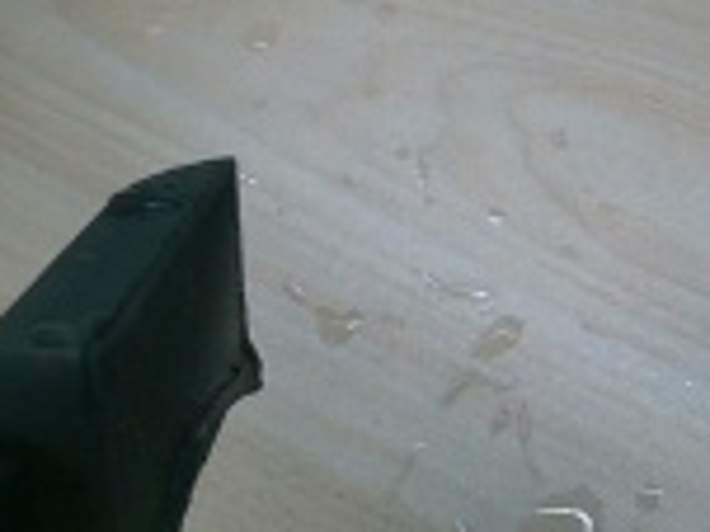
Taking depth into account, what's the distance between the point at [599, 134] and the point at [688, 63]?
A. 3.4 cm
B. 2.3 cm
B
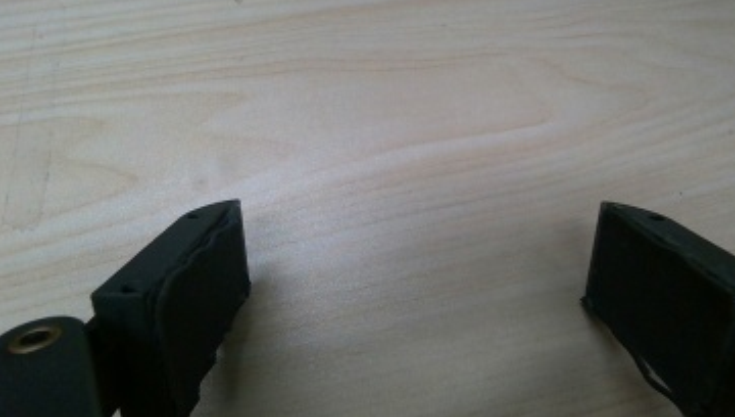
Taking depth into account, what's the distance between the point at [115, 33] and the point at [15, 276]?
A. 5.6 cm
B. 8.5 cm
B
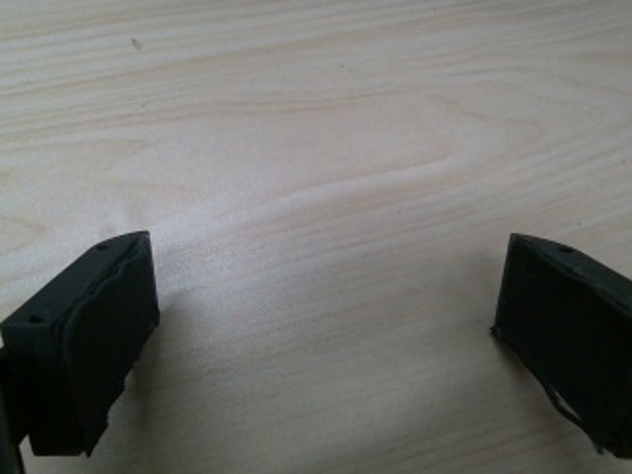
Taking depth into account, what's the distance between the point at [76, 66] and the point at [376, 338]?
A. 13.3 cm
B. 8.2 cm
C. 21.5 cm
A
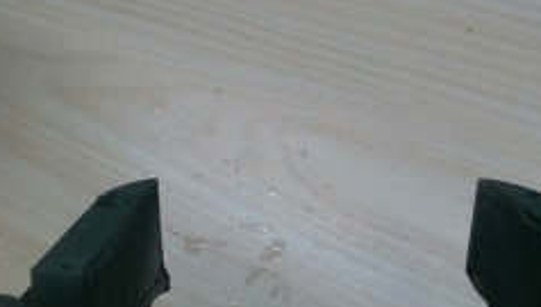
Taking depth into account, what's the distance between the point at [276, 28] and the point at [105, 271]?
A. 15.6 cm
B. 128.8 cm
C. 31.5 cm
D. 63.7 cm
A
